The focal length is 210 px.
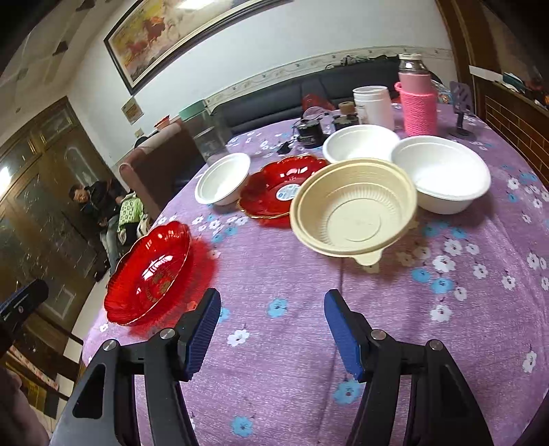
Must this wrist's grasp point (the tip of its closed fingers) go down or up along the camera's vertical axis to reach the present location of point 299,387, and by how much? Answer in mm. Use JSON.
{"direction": "down", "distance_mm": 94}

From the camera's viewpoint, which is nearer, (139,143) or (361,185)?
(361,185)

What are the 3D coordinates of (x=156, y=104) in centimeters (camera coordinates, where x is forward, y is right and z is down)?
(171.1, -124.6, -144.3)

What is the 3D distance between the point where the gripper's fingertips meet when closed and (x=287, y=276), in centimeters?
11.2

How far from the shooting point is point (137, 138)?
2101 mm

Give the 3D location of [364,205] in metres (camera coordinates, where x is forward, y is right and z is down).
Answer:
(0.255, 0.123, -0.041)

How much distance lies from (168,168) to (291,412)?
160.4 centimetres

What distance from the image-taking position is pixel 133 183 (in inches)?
47.81

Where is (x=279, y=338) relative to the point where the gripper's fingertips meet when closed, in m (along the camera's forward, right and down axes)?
(0.060, 0.007, 0.063)

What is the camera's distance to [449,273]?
0.16 metres

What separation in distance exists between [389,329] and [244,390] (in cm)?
14.4

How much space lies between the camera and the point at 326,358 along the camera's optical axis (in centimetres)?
15.9

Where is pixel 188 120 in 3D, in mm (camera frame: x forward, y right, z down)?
(426, -200, -281)

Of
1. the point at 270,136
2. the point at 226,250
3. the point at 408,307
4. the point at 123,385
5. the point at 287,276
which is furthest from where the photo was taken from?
the point at 270,136

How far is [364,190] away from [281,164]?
0.18m

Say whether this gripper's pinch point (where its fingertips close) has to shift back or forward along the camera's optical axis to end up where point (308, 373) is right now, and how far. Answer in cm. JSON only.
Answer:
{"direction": "forward", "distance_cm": 2.5}

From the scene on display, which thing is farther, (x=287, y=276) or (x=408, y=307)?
(x=287, y=276)

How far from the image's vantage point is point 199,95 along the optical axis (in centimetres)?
160.0

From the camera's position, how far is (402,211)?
0.20 metres

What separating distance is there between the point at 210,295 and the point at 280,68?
182.1 centimetres

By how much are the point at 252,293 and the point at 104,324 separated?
1.061ft

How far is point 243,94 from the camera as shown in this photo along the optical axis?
5.011 ft

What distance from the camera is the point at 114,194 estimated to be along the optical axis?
1.93 m

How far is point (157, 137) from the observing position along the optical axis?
4.168 ft

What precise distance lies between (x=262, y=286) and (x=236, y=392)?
125mm

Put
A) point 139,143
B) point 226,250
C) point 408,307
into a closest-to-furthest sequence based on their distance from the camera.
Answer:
point 408,307, point 226,250, point 139,143

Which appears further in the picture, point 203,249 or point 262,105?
point 262,105
